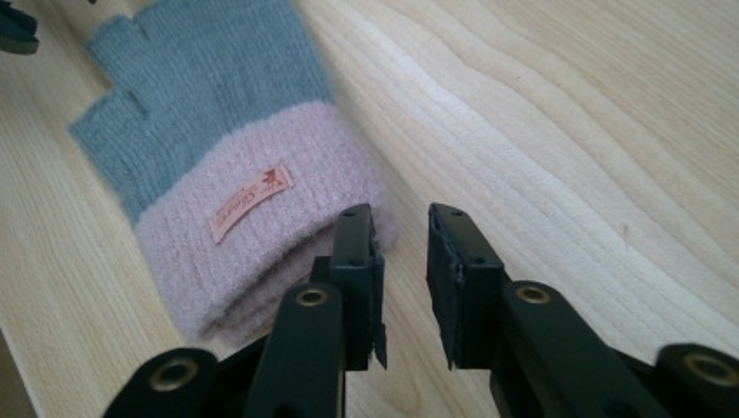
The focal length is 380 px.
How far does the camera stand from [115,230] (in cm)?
16.4

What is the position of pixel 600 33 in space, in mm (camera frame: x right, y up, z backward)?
(103, 78, -167)

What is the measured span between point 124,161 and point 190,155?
3.0 centimetres

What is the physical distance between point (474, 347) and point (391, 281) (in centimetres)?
7.1

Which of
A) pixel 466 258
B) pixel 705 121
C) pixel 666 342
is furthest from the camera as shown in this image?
pixel 705 121

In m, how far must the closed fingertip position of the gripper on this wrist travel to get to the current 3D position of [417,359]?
0.055

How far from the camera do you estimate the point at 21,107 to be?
18.9cm

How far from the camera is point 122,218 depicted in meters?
0.166

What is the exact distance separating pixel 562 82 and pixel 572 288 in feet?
0.286

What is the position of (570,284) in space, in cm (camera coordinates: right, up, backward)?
(7.5, -2.8, -13.9)

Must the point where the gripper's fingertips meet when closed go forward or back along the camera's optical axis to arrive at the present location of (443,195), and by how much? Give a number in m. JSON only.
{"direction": "forward", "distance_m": 0.041}

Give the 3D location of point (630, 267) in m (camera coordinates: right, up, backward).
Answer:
(0.097, -0.022, -0.139)

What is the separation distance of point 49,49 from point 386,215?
207mm

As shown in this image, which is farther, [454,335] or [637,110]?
[637,110]

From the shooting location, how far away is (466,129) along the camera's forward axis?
161mm

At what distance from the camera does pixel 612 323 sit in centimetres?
13.4

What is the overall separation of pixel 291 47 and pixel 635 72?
0.150 m

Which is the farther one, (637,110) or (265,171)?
(637,110)

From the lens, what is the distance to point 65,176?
0.574 feet

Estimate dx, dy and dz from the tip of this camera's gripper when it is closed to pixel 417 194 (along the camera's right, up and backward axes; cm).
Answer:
(1.1, 1.2, -4.3)

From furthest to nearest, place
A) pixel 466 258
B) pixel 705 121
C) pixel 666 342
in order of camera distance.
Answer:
pixel 705 121
pixel 666 342
pixel 466 258

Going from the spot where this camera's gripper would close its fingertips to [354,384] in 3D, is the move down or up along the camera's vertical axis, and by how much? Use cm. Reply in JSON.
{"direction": "down", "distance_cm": 5.7}

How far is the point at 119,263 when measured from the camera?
6.29 inches

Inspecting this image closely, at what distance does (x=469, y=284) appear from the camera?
2.89 inches

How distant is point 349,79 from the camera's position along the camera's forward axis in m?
0.173

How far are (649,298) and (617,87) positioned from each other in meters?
0.087

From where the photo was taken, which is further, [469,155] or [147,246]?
[469,155]
